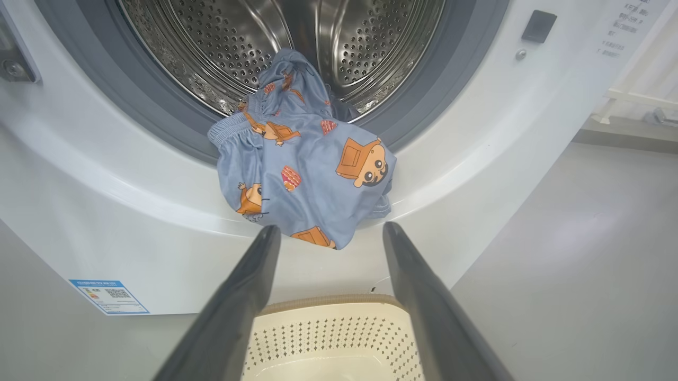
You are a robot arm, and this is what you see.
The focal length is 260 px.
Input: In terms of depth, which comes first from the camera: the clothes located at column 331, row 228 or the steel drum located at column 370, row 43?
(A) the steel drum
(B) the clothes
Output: B
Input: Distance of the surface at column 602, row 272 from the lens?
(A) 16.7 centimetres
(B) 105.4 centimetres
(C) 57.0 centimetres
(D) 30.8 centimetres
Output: C
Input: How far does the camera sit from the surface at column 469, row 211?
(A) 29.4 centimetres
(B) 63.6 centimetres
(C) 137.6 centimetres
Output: A
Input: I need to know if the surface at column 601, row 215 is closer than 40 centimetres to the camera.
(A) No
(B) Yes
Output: A
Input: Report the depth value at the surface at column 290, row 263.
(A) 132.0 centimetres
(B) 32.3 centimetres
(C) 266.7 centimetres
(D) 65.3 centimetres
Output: B
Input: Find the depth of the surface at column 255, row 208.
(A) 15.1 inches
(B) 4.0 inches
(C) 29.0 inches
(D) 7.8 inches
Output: D
